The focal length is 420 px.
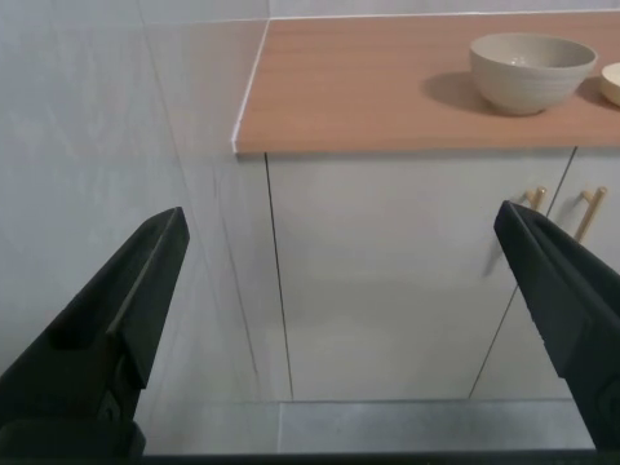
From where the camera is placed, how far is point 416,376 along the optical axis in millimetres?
875

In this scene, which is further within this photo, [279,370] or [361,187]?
[279,370]

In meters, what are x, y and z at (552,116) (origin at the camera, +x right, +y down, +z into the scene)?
(0.295, -0.141, 0.509)

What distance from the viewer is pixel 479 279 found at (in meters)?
0.65

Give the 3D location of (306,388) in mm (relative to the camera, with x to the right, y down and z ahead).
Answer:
(-8, 342, 920)

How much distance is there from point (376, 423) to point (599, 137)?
773 millimetres

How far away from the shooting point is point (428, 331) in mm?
740

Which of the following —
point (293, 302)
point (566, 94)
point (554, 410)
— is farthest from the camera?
point (554, 410)

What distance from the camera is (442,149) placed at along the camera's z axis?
49.3 cm

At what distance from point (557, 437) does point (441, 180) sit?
2.628 ft

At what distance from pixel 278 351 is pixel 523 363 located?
0.49 meters

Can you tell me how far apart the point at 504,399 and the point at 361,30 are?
89.3 centimetres

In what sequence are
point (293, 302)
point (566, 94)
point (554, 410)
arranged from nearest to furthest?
point (566, 94) → point (293, 302) → point (554, 410)

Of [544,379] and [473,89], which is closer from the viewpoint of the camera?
[473,89]

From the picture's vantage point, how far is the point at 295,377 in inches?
34.59

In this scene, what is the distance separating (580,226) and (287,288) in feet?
1.42

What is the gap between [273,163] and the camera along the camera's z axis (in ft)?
1.63

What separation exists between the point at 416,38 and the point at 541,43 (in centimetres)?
32.8

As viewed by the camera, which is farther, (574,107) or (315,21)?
(315,21)

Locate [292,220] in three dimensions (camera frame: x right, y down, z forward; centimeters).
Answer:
(-2.3, -1.6, 55.5)

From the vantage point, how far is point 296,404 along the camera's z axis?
1002 mm

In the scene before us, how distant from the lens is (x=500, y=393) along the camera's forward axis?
947mm

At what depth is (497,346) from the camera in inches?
30.74
